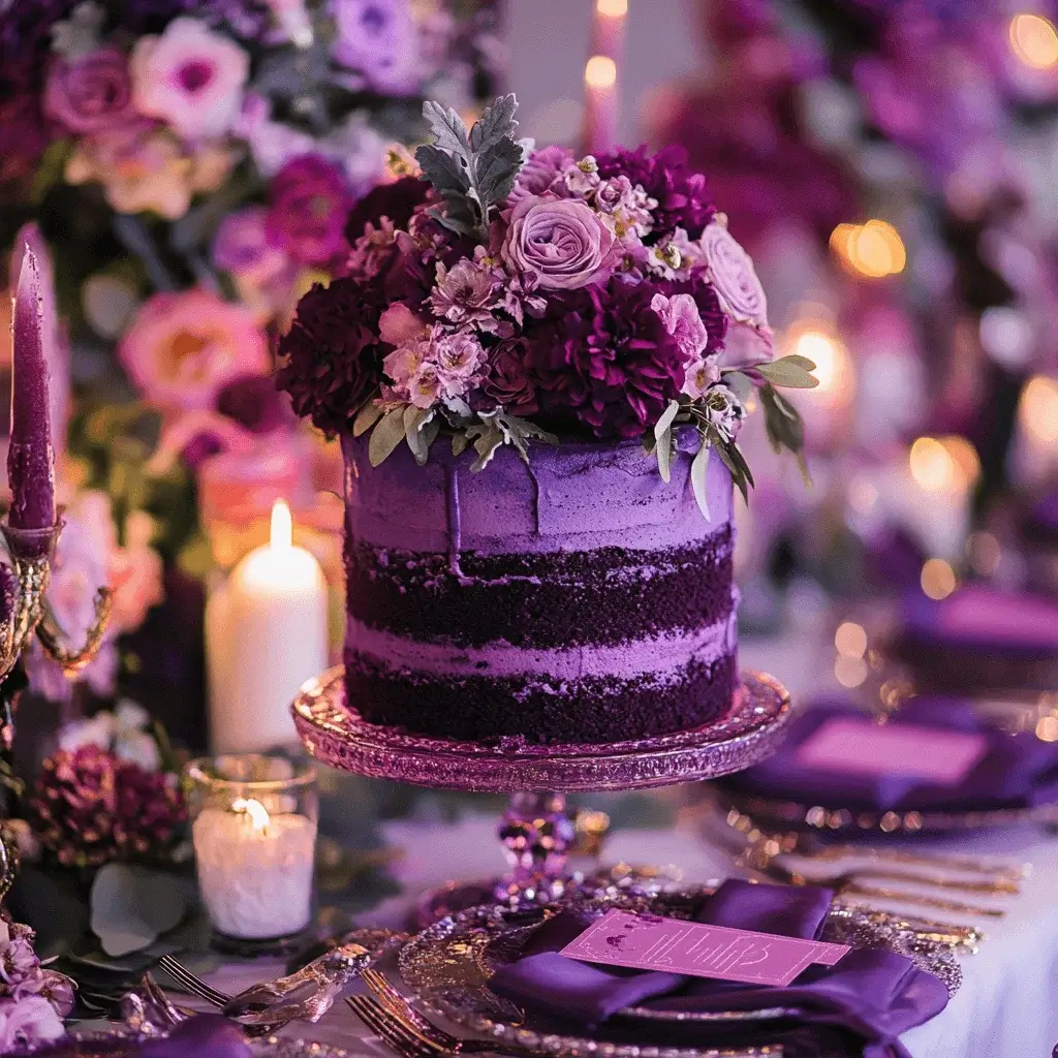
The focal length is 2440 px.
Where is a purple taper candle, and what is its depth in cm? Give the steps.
Pixel: (31, 411)
Endpoints: (27, 247), (33, 549)
Size in the image = sqrt((33 - 27)^2 + (549 - 247)^2) = 302 px
Real size: about 11.7 cm
Depth = focal length * real size / size in the image = 2440 * 11.7 / 302 = 94.5 cm
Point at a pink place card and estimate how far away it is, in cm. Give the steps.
Pixel: (698, 950)
Endpoints: (567, 944), (840, 958)
Size in the image = sqrt((840 - 567)^2 + (958 - 944)^2) = 273 px
Real size: about 10.4 cm
Depth = focal length * real size / size in the image = 2440 * 10.4 / 273 = 93.0 cm
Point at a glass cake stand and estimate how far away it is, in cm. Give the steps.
Pixel: (537, 780)
Endpoints: (317, 758), (775, 746)
Size in the image = sqrt((775 - 317)^2 + (758 - 746)^2) = 458 px
Real size: about 18.4 cm
Depth = focal length * real size / size in the image = 2440 * 18.4 / 458 = 98.0 cm
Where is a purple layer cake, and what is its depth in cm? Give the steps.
Pixel: (539, 592)
Endpoints: (349, 583), (734, 605)
Size in the image = sqrt((734 - 349)^2 + (605 - 583)^2) = 386 px
Real size: about 15.3 cm
Depth = focal length * real size / size in the image = 2440 * 15.3 / 386 = 96.7 cm
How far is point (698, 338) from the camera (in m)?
0.952
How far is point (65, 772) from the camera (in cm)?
106.2
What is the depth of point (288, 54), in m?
1.181
